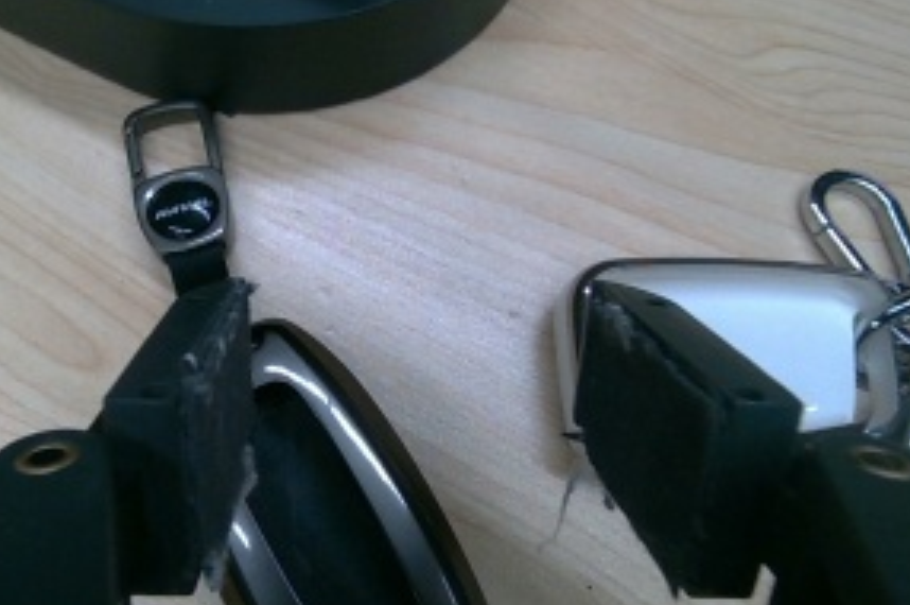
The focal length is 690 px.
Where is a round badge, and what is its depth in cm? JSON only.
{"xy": [179, 214], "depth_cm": 15.0}
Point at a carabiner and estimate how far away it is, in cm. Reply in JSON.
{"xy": [854, 183], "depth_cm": 16.3}
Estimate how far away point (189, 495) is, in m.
0.072
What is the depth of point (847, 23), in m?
0.183
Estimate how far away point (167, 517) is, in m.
0.072
